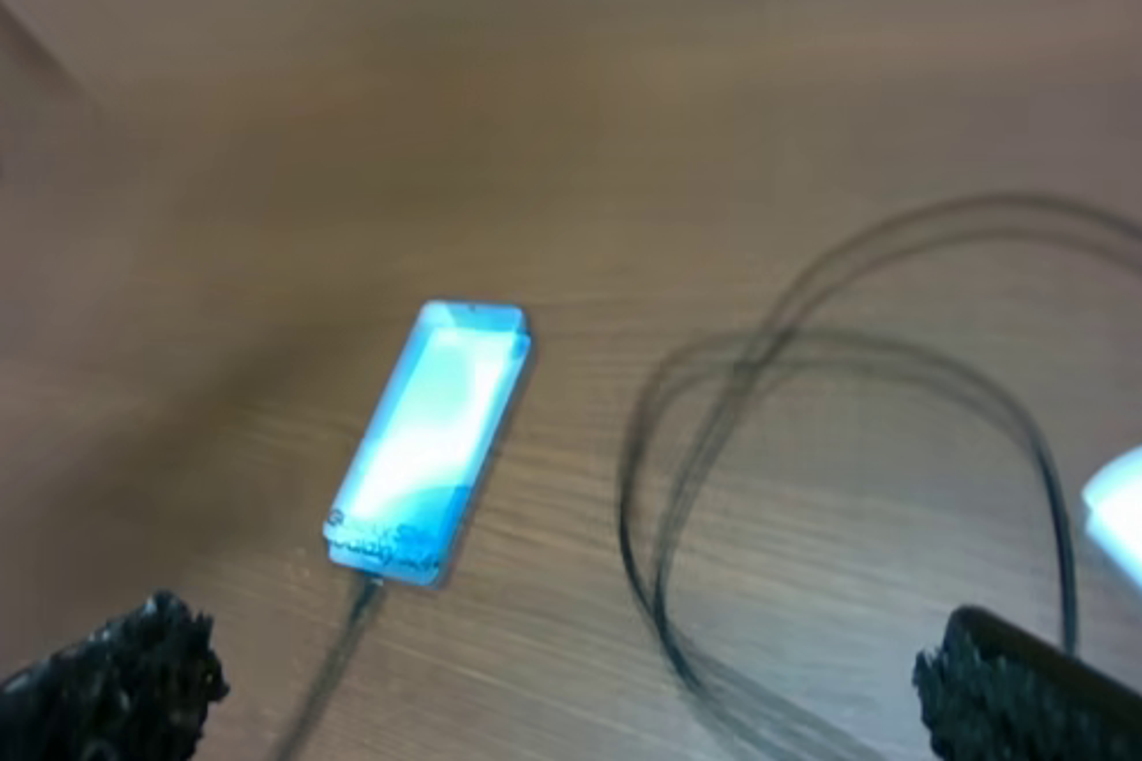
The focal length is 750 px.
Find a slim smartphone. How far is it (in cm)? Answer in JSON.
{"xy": [397, 508], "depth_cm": 39.8}
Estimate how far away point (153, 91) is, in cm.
80.3
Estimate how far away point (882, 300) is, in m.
0.387
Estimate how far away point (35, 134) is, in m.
0.840
